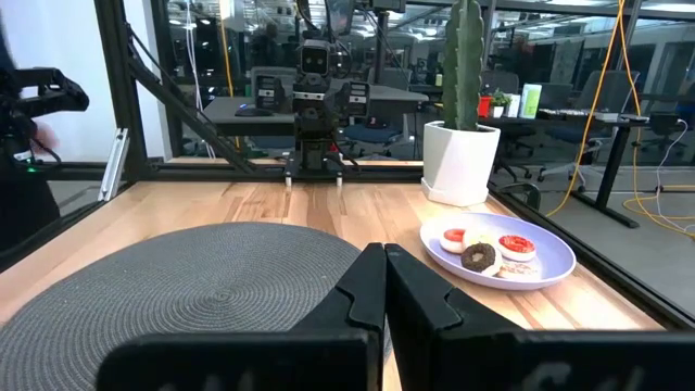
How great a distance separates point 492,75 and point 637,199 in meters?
1.79

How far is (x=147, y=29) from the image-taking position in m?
3.08

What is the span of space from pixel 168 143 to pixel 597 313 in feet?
11.25

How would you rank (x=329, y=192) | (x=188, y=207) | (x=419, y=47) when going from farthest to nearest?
1. (x=419, y=47)
2. (x=329, y=192)
3. (x=188, y=207)

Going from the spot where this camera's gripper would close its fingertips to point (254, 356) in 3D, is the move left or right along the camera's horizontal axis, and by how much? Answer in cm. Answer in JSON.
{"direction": "left", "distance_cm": 2.0}

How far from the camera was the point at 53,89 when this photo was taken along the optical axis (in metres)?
0.82

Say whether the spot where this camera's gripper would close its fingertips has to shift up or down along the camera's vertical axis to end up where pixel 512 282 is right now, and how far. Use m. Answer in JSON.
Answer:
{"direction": "down", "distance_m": 0.076}

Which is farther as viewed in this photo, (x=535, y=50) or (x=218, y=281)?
(x=535, y=50)

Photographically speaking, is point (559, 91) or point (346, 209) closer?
point (346, 209)

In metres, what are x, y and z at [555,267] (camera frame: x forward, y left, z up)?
(0.440, -0.252, -0.088)

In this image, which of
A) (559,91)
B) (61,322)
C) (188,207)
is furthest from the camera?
(559,91)

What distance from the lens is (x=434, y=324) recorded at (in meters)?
0.06

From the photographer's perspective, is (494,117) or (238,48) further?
(238,48)

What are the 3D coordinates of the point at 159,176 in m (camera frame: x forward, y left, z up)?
(0.728, 0.403, 0.043)

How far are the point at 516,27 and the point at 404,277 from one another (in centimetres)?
434.6

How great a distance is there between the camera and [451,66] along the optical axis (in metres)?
0.64

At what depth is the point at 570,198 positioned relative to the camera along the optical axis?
10.902 feet

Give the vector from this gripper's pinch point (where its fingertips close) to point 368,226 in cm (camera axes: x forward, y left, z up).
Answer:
(45.4, -1.3, -2.8)

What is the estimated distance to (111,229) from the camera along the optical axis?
51.5cm

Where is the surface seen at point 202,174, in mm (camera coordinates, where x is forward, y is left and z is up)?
(736, 315, 47)

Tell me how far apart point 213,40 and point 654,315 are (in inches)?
145.35

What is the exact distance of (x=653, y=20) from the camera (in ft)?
11.93

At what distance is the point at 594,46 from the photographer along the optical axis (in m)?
3.69

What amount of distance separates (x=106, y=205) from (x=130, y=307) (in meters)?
0.32

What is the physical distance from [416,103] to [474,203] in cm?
67.3

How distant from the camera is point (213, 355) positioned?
35mm

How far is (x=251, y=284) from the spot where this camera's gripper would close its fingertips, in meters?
0.33
